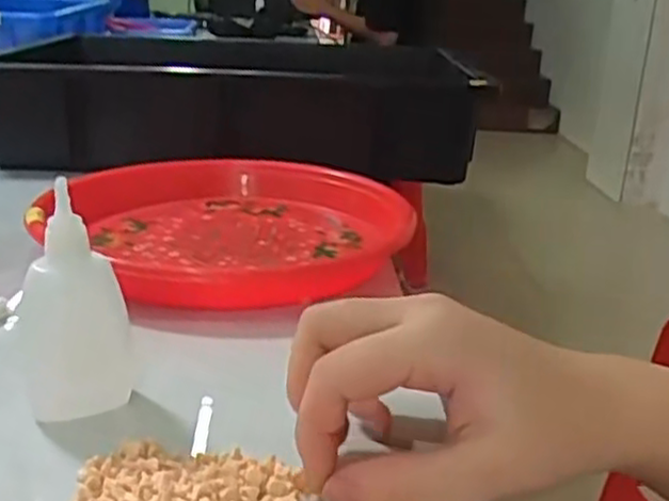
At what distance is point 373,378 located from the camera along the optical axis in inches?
10.28

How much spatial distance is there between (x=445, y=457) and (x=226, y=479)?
0.237 feet

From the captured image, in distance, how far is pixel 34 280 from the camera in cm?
29.8

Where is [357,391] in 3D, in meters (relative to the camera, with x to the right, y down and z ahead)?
(0.008, 0.046, 0.261)

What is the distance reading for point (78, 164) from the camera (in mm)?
633

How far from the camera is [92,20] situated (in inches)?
38.86

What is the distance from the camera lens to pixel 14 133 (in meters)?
0.63

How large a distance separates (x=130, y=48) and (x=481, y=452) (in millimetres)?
719

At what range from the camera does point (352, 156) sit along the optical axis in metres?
0.67

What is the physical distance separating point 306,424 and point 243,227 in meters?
0.28

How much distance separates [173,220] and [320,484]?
30.9cm

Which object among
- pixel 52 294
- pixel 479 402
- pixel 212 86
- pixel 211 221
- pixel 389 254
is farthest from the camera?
pixel 212 86

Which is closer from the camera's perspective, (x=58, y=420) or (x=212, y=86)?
(x=58, y=420)

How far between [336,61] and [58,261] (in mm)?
671

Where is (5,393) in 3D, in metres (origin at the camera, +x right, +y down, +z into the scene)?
(-0.127, 0.056, 0.304)

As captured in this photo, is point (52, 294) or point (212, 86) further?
point (212, 86)

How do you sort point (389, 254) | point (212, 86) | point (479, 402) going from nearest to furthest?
point (479, 402) → point (389, 254) → point (212, 86)

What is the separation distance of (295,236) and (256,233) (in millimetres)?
26

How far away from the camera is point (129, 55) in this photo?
85.2 centimetres

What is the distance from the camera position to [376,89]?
0.64 meters

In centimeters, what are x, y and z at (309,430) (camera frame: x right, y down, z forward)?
(-0.8, 6.0, 26.7)

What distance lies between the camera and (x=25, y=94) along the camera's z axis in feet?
2.00

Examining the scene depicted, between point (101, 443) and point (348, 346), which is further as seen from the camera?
point (101, 443)
